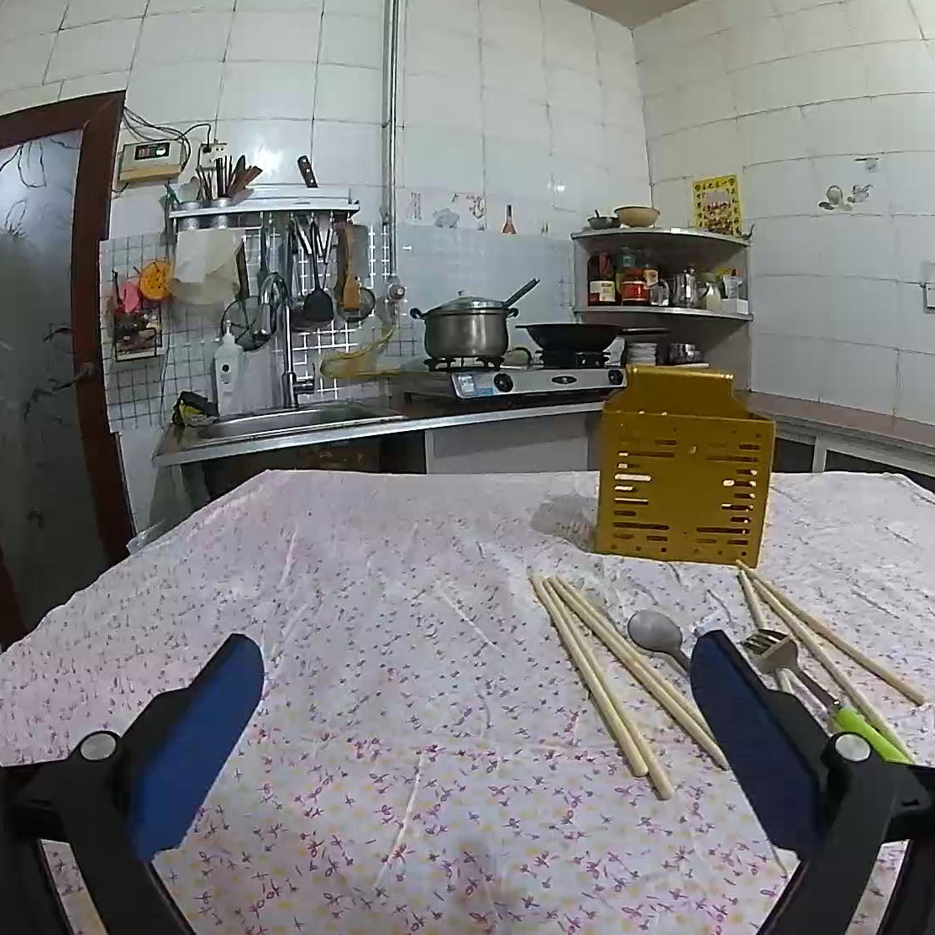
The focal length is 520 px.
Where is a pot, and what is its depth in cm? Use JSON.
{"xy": [462, 328], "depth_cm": 139.0}
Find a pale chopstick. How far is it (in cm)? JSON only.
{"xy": [877, 669], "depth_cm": 24.5}
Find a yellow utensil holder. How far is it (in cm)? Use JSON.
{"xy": [685, 460], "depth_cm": 40.7}
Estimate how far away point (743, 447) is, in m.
0.392
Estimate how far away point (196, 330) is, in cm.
136.5
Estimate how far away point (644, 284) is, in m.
1.867
